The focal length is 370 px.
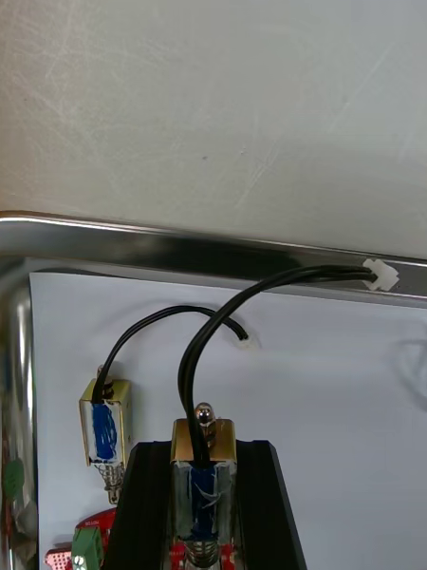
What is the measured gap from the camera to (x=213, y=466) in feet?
0.29

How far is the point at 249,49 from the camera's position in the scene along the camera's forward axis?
0.373 feet

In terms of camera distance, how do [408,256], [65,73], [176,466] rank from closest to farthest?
[176,466], [65,73], [408,256]

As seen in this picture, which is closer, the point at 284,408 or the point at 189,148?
the point at 189,148

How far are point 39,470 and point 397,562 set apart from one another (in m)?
0.18

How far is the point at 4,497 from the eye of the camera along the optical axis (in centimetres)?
14.5

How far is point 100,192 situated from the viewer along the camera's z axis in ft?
0.40

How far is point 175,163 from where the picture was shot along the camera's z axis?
0.12 meters

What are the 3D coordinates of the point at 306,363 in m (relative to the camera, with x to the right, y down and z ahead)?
(0.037, 0.031, 0.149)

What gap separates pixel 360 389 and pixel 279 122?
10.9 centimetres

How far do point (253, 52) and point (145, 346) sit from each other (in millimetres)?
106

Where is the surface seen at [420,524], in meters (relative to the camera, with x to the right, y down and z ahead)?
(0.100, 0.115, 0.182)

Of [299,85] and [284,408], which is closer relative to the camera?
[299,85]

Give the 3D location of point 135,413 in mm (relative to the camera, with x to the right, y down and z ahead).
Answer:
(-31, 51, 149)

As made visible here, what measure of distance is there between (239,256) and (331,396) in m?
0.09

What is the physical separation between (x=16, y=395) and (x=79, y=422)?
0.086 feet

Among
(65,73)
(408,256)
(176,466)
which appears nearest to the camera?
(176,466)

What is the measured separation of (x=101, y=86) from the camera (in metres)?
0.11

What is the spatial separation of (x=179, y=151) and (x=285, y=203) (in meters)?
0.04

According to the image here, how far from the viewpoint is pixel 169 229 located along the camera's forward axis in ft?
0.42

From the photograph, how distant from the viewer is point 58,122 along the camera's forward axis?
0.379 ft

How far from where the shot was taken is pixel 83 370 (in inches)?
5.60

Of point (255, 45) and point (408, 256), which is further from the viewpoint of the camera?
point (408, 256)
